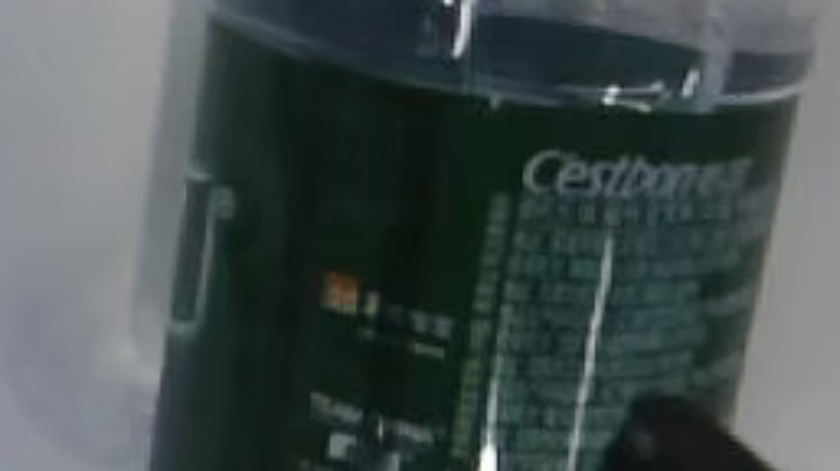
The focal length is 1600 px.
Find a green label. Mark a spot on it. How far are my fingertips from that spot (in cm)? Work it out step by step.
Where the fingertips would meet: pixel (197, 450), depth ~ 12.1 cm
Green label: pixel (436, 286), depth ~ 13.7 cm
Forward = object depth - fingertip depth = 13.7 - 12.1 = 1.6 cm
Right of the fingertips ~ 2.0 cm
Down from the fingertips ~ -1.1 cm
Distance = sqrt(forward**2 + right**2 + down**2) = sqrt(1.6**2 + 2.0**2 + (-1.1)**2) = 2.8 cm
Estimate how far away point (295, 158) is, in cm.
14.1
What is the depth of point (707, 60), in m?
0.137
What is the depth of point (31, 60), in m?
0.187
